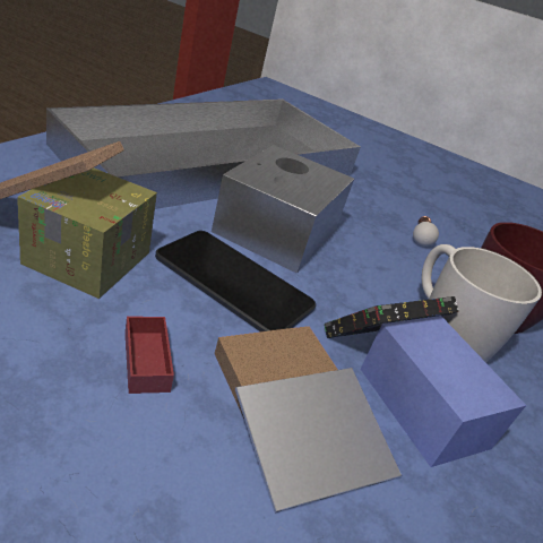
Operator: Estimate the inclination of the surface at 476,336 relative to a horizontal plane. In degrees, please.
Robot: 86
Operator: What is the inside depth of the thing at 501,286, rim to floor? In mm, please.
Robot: 85
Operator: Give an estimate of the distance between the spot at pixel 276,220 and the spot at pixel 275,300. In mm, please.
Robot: 92
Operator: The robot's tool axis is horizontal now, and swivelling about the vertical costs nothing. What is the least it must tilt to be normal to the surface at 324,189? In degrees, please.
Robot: 90
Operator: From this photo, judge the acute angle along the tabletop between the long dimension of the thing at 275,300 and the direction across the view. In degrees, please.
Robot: 36
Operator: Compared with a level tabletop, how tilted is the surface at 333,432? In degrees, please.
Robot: 15
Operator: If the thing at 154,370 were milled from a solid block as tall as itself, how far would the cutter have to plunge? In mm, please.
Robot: 18
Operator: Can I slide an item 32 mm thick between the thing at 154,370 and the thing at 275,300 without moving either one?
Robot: yes
